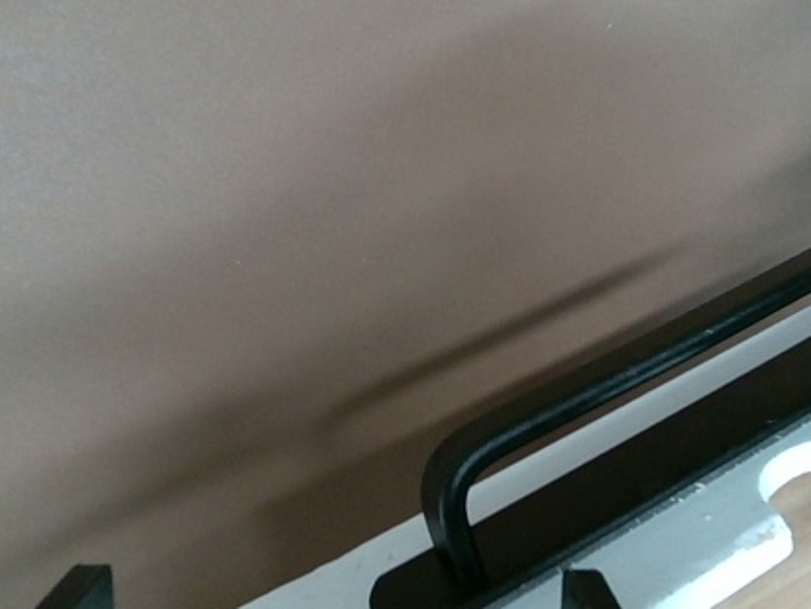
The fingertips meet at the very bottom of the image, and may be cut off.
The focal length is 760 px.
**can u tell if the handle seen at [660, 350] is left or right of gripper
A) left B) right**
B)

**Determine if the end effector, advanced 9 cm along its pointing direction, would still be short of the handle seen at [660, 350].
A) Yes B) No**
B)

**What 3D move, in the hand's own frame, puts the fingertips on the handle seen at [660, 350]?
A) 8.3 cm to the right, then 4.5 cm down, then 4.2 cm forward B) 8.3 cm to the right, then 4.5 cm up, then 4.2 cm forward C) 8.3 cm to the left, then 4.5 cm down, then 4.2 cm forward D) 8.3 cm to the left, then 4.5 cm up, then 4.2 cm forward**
B)

